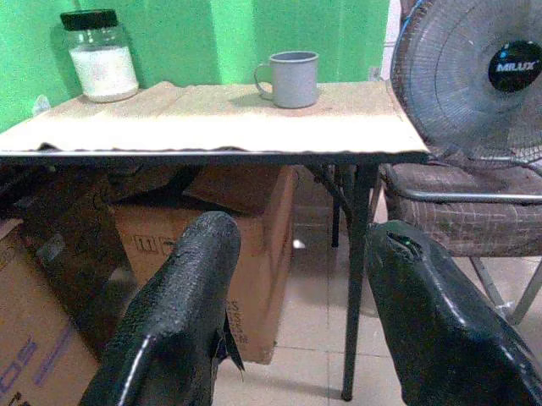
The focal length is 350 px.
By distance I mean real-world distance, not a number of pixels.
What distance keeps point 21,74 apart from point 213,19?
353 millimetres

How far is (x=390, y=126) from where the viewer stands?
0.498m

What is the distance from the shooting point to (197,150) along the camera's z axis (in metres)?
0.453

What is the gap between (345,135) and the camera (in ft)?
1.566

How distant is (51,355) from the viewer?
2.305 feet

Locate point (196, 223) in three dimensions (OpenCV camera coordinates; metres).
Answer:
(-0.020, 0.005, 0.092)

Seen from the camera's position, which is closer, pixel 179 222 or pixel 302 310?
pixel 179 222

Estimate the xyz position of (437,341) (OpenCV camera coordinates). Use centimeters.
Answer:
(3.1, 2.6, 6.3)

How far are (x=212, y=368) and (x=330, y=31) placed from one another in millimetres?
692

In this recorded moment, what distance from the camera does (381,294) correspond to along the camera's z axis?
9.0 cm

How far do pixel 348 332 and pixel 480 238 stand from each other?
373mm

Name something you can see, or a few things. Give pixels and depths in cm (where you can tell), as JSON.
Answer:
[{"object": "glass jar", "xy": [100, 55]}, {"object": "grey mug", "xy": [294, 80], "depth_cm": 55.0}]

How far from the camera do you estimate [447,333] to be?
6.1 cm

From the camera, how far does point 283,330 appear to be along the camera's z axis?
0.976m

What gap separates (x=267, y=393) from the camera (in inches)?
33.15

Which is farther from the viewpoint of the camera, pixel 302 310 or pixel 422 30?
pixel 302 310

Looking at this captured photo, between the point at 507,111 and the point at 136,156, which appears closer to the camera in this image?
the point at 136,156

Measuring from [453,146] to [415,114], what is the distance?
146 mm
